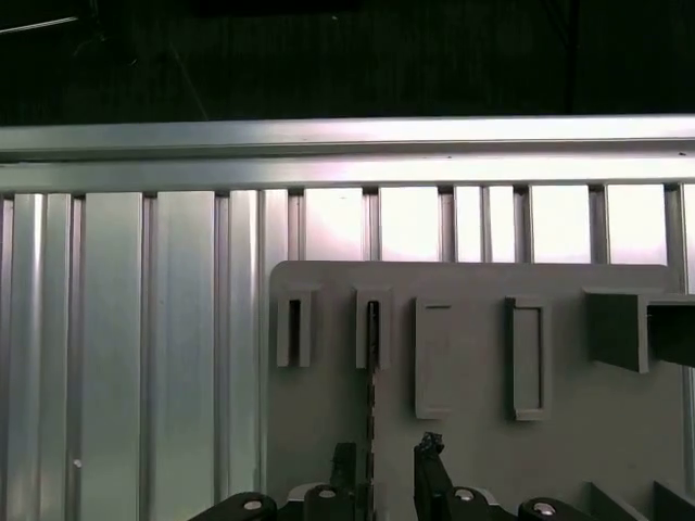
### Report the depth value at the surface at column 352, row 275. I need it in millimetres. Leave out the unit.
219

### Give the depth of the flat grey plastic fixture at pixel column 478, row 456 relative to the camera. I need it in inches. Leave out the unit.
8.5

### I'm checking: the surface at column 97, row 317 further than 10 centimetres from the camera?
Yes.

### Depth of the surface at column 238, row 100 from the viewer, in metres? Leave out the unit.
1.001

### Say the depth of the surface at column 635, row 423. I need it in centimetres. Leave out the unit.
21.5

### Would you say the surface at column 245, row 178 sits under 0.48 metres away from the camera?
Yes.

